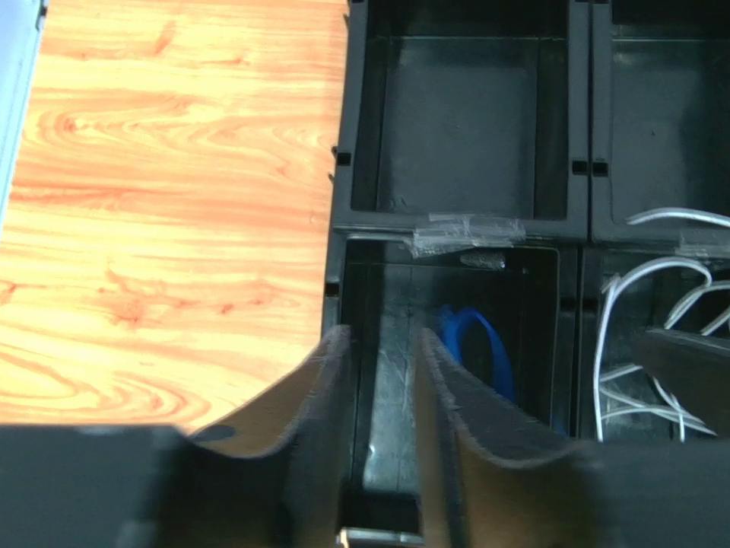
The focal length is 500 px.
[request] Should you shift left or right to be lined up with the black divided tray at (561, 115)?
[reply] right
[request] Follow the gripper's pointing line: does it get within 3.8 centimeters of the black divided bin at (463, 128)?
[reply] no
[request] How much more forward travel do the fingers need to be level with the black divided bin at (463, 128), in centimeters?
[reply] 20.0 centimeters
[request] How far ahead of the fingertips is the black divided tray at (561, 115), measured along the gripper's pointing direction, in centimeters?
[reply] 13.9 centimeters
